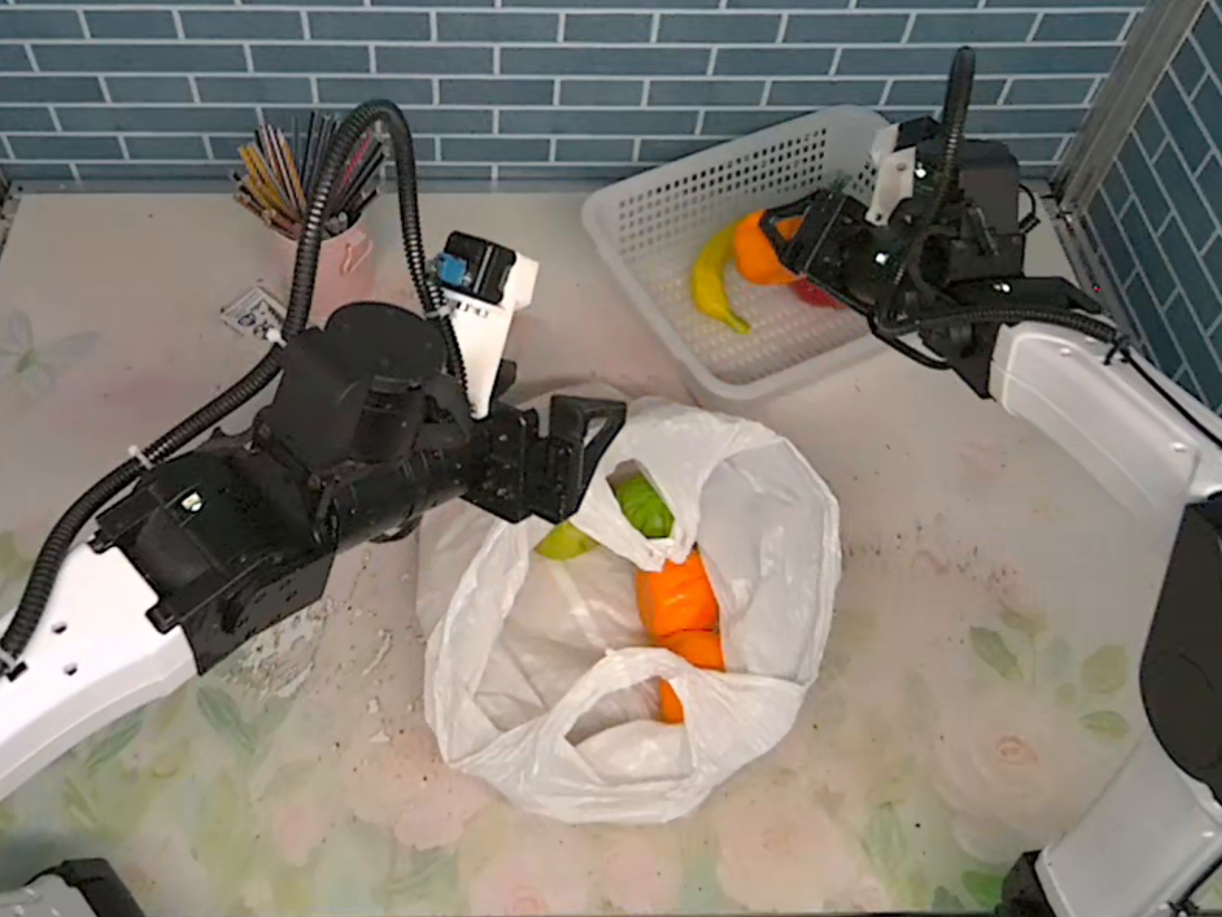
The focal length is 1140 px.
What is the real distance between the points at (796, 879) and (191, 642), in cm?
54.6
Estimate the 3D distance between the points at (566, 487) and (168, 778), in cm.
45.3
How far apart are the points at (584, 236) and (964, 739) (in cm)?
51.8
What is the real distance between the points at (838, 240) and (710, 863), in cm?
45.4
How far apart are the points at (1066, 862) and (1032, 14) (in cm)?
77.6
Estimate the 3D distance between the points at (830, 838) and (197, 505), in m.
0.577
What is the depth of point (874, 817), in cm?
83.4
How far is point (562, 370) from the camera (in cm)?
107.8
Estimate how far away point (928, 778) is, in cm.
85.0
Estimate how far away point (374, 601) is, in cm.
94.0
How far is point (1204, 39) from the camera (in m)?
1.066
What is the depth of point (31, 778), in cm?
46.4
